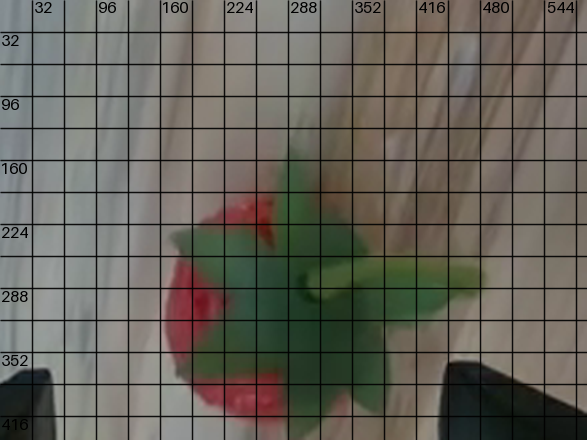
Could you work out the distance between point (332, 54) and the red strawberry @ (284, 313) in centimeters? 3.9 centimetres
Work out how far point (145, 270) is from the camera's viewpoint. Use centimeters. 14.4 centimetres
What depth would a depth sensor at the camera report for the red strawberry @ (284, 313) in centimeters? 11.3 centimetres
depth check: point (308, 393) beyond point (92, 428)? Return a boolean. False
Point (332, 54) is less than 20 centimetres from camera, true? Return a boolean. True
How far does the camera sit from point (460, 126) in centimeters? 12.9 centimetres
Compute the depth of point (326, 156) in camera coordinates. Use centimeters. 13.3 centimetres
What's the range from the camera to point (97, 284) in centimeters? 14.6 centimetres
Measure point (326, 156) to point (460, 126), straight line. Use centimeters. 1.9 centimetres
